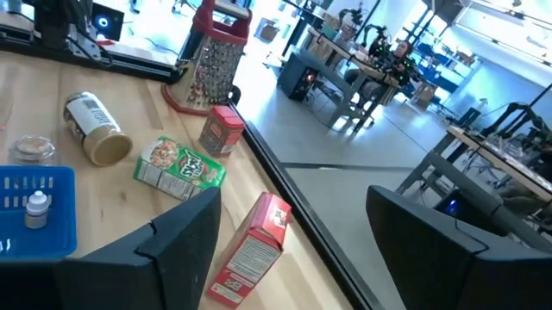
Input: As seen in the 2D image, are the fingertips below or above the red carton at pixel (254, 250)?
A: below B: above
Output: B
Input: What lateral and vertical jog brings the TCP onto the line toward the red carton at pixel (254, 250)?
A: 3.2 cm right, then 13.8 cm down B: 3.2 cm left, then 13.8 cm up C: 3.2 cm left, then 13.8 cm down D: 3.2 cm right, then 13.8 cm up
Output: C
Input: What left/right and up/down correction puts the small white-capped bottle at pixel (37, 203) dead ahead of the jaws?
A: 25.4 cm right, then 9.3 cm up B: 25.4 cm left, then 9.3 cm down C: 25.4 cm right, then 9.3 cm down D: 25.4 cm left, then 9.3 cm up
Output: B
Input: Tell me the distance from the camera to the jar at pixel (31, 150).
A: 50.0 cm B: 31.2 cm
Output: B
